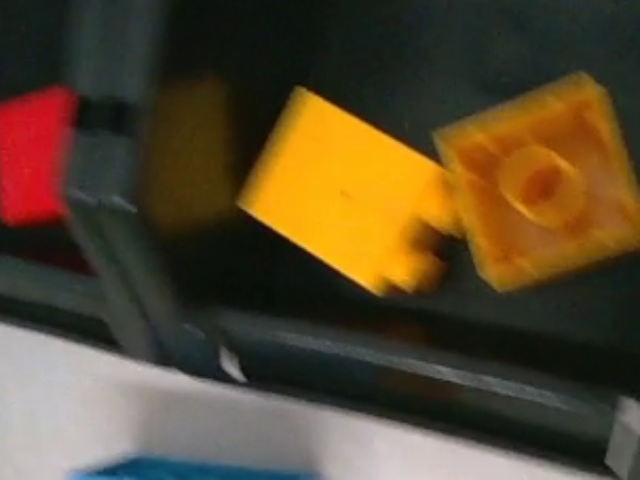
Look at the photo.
Is it pixel (x=140, y=37) or pixel (x=49, y=459) that's farther from the camera?
Answer: pixel (x=49, y=459)
Which of pixel (x=220, y=81) and pixel (x=9, y=368) is at the front, depth-wise?
Answer: pixel (x=220, y=81)
Please tell me the depth of pixel (x=222, y=390) as seen from the camera. In m, please. Round it.
Answer: ~0.24 m
Say whether pixel (x=15, y=438) is located less than 0.1 m from the camera that shot this. (yes/no)
Answer: no
From the camera, how far is pixel (x=590, y=428) (m)? Round it.
Answer: ~0.17 m
Find the real distance, not the image one, between pixel (x=222, y=390) and pixel (x=49, y=459). In m, please. Round it.
Answer: ~0.07 m
